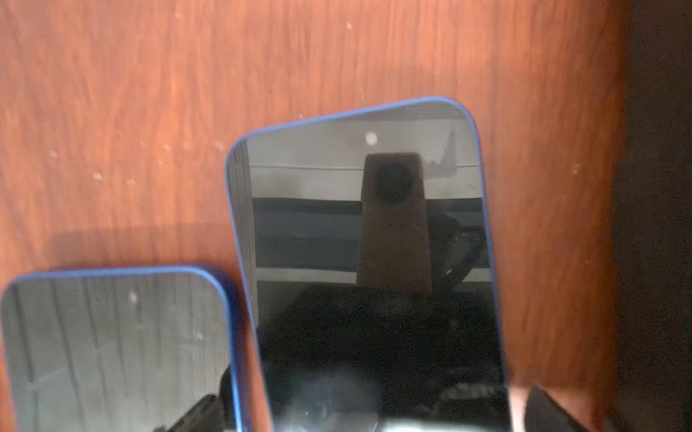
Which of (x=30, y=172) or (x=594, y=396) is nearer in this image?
(x=594, y=396)

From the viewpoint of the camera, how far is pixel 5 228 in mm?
125

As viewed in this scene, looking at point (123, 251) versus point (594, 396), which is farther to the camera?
point (123, 251)

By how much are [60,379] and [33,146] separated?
0.245 feet

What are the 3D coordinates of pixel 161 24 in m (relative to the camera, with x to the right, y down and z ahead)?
(-0.060, -0.059, 0.114)

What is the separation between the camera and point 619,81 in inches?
3.59

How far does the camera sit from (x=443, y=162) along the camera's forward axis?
9.8cm

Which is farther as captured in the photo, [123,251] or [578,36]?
[123,251]

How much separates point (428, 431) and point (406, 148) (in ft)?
0.28

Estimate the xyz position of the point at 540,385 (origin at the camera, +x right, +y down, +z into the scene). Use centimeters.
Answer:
(6.3, 5.2, 10.1)

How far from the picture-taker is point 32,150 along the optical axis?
12.2 cm

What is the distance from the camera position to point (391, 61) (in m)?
0.10

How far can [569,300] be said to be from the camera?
9.9cm

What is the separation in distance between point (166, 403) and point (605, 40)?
17.9 centimetres

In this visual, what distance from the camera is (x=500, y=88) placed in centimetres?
9.9

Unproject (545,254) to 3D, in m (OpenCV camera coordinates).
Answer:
(0.064, 0.012, 0.099)

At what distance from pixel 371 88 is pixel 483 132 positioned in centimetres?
3.8

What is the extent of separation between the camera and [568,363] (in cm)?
10.0

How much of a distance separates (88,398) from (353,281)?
0.325ft

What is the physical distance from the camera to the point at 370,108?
101 mm

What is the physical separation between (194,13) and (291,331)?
0.10 m
